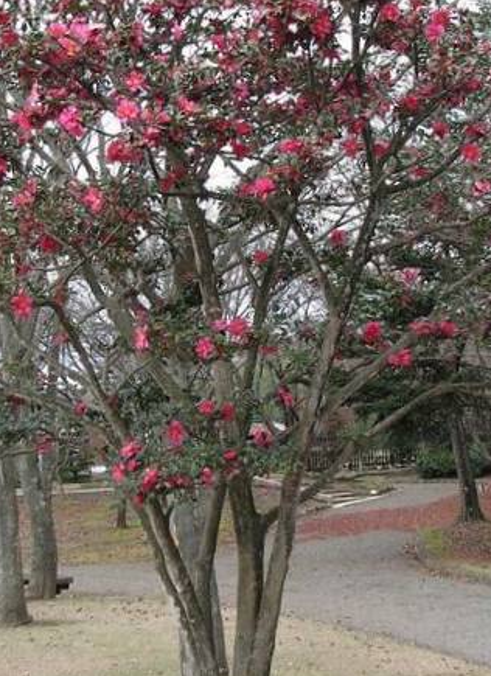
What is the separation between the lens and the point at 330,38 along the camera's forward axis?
4362mm

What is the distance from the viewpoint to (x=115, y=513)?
2456 centimetres

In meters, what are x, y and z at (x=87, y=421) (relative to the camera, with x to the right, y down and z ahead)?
(-0.76, 0.41, 4.90)

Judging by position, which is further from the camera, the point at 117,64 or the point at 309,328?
the point at 309,328

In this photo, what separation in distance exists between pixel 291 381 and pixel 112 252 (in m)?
1.09

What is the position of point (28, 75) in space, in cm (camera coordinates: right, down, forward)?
(-93, -113, 436)

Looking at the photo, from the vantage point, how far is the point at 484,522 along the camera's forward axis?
18666 millimetres

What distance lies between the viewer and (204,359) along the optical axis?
4.35 m

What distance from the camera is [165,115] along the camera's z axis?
4032 millimetres

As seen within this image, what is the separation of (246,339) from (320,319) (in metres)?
2.34

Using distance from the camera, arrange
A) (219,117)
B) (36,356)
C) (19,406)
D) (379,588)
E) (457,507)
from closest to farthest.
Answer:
(219,117)
(19,406)
(36,356)
(379,588)
(457,507)

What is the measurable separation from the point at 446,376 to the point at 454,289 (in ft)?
3.97

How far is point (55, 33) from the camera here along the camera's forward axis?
4197 mm

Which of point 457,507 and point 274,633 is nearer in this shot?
point 274,633

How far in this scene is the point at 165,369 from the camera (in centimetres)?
493

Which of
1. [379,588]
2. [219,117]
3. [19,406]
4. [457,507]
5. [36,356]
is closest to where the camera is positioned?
[219,117]

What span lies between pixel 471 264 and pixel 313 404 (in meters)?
1.69

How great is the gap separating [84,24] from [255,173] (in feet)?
3.42

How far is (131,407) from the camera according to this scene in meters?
5.31

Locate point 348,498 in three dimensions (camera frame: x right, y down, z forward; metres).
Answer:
(2.76, 4.27, 27.17)

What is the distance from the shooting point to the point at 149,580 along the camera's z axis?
1538cm

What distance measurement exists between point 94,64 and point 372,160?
133 centimetres

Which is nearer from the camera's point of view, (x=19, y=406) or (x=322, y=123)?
(x=322, y=123)
